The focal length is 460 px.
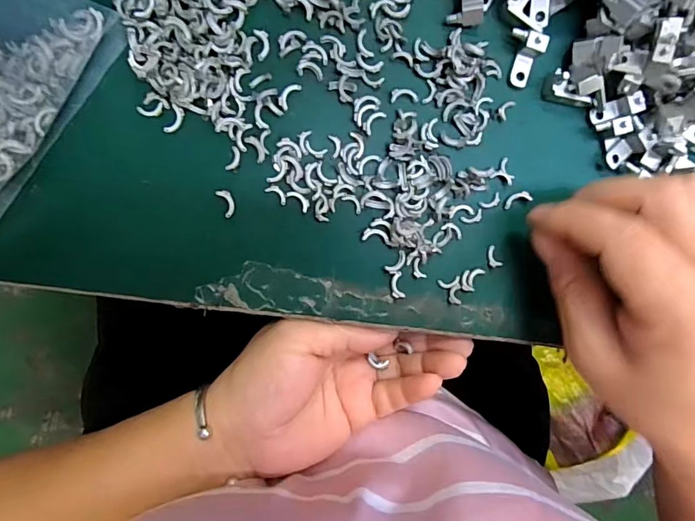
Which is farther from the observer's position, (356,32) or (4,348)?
(4,348)

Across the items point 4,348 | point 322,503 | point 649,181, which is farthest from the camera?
point 4,348

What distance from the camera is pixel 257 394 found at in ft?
0.72

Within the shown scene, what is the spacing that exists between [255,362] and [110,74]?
0.15 metres

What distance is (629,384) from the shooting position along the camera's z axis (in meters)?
0.18

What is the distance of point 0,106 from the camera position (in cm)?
18.6

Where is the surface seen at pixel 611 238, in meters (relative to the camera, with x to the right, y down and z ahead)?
(0.100, -0.008, 0.173)

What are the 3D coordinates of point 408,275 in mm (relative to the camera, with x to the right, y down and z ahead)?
(30, 7, 227)

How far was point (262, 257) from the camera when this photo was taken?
0.22m

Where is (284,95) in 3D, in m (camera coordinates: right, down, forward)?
(-0.029, -0.077, 0.211)

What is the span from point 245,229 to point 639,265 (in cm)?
16.5

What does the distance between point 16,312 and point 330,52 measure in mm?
1003

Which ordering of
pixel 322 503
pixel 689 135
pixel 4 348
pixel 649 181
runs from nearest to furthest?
pixel 649 181 → pixel 322 503 → pixel 689 135 → pixel 4 348

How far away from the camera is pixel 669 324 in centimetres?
16.1

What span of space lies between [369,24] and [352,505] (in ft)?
0.73

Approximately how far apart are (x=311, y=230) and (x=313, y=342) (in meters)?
0.06

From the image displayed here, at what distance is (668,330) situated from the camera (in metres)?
0.16

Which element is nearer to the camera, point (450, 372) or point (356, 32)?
point (356, 32)

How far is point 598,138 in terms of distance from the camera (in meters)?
0.23

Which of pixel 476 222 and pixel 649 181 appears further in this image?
pixel 476 222

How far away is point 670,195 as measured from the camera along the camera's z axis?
17.3 centimetres

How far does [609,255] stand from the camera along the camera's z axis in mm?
173
